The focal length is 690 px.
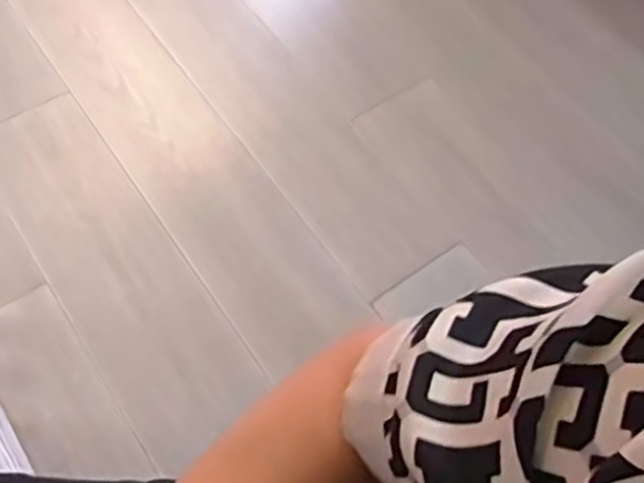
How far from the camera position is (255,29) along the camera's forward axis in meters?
1.332

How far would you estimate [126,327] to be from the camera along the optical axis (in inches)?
41.17

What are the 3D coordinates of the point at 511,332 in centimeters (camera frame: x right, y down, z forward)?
(6.4, 3.1, 25.2)

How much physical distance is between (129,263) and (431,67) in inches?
28.74

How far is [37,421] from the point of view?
0.957 meters

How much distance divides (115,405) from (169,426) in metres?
0.084

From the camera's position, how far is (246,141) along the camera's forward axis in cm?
120.9

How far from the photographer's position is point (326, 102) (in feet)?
4.195

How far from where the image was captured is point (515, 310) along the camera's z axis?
0.264 metres

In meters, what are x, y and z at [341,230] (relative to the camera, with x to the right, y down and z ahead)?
(0.026, -0.021, 1.160)

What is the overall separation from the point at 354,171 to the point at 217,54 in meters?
0.350

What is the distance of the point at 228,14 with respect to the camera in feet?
4.388

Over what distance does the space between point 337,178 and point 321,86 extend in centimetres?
20.6

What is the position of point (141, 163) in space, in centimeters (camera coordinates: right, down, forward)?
(-31.2, -13.4, 115.4)

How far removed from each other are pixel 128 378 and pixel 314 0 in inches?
33.19

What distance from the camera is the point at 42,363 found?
994mm

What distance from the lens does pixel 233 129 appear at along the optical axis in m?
1.216

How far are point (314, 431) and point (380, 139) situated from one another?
100.4cm
